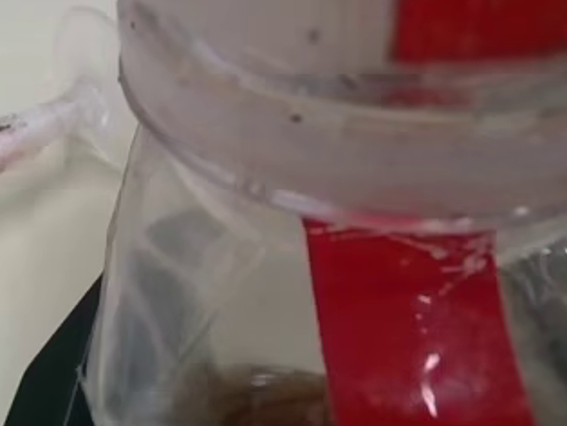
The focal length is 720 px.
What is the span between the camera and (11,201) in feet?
0.84

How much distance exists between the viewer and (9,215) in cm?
25.1

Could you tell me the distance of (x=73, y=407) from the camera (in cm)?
6.4

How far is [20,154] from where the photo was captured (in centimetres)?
22.4

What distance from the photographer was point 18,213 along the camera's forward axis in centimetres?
25.2
